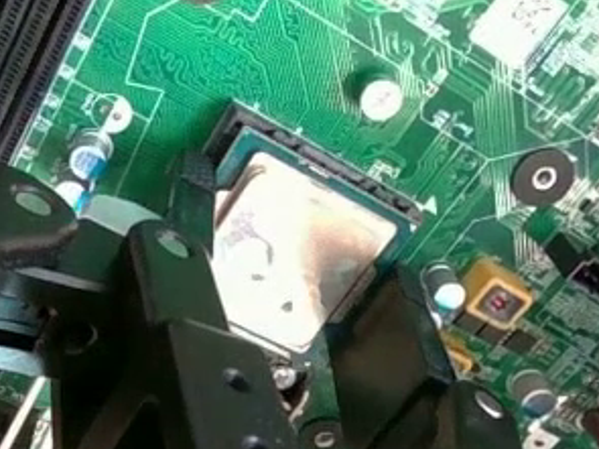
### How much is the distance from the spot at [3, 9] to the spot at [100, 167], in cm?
around 3.1 cm

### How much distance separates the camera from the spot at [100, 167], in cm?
around 14.3 cm

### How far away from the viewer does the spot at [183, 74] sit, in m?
around 0.142 m

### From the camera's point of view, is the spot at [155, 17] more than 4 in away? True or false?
true

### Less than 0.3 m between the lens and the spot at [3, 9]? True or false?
true

